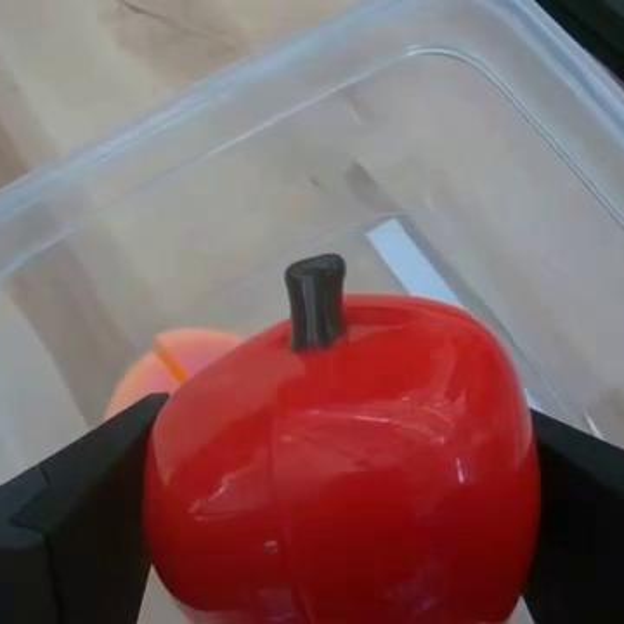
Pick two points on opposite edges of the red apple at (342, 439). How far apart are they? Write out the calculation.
Actual size: about 5.1 cm
Edges: (149, 439), (534, 439)
Size in pixels = 534 - 149 = 385 px
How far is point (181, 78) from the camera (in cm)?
22.7
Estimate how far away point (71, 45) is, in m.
0.239
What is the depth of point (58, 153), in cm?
22.3
